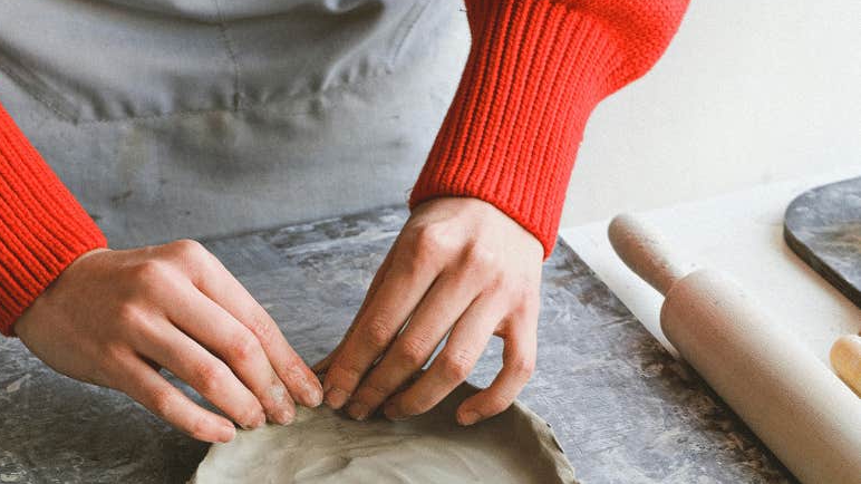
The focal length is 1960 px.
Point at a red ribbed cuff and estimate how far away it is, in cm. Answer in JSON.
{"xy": [520, 109], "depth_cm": 118.7}
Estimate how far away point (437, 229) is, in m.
1.134
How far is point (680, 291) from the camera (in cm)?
124.9
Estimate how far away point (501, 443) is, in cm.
115.8
